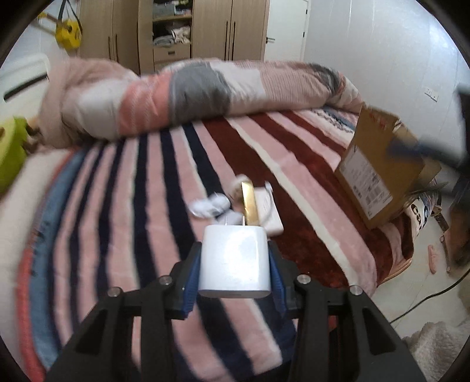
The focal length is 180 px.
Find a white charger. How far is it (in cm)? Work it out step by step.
Position in the image: (234, 261)
Opposite edges: (200, 261), (269, 261)
Size in the image = 269 - 200 = 69 px
Physical size ≈ 4.0 cm
Depth = focal length · physical size / size in the image = 180 · 4.0 / 69 = 10.4 cm
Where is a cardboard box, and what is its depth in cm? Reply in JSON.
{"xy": [378, 176], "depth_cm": 23.3}
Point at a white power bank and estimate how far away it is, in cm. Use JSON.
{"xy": [268, 213], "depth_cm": 27.5}
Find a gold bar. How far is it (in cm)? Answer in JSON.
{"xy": [249, 203], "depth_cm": 27.6}
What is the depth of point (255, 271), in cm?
9.4
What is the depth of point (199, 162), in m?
0.371
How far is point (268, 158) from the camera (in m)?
0.383
